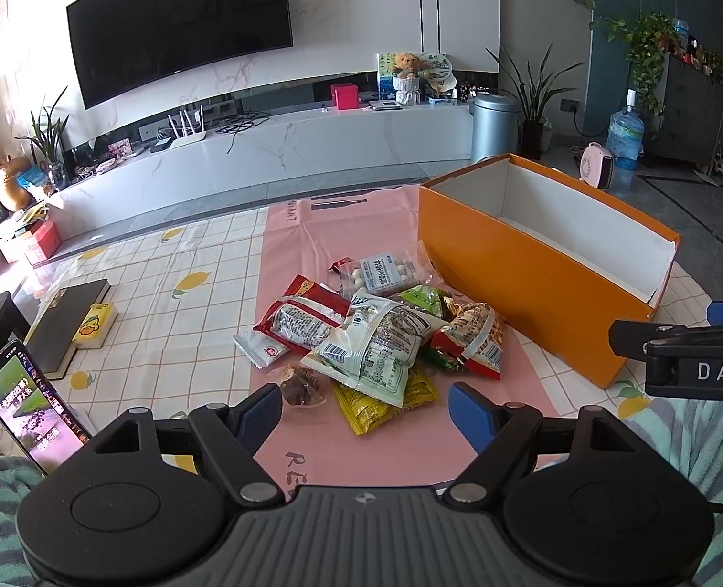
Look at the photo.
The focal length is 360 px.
Give me the range from the camera to the spot at pixel (461, 149). No need to be exact.
=> 1.8 m
Quick one: depth of the spot at pixel (427, 200)? No need to be exact.
=> 0.4 m
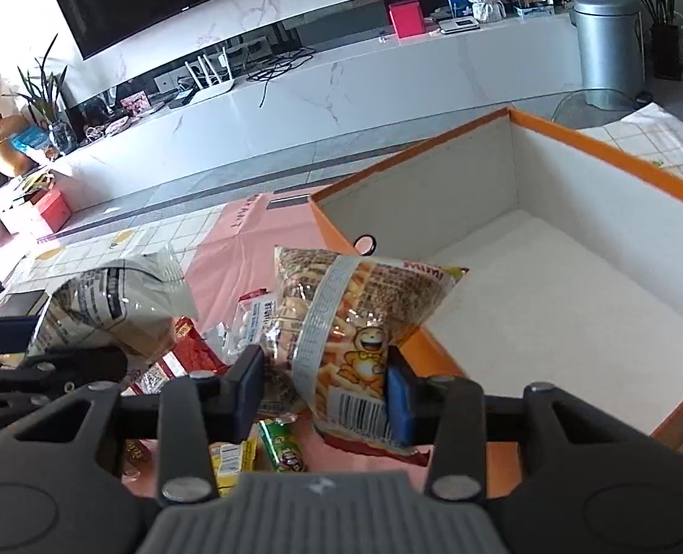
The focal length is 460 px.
Give me the range from the camera to the spot at pixel (213, 23). No need to be exact.
=> 1.7 m
Quick one: depth of the spot at pixel (162, 63)? No need to be exact.
=> 1.9 m
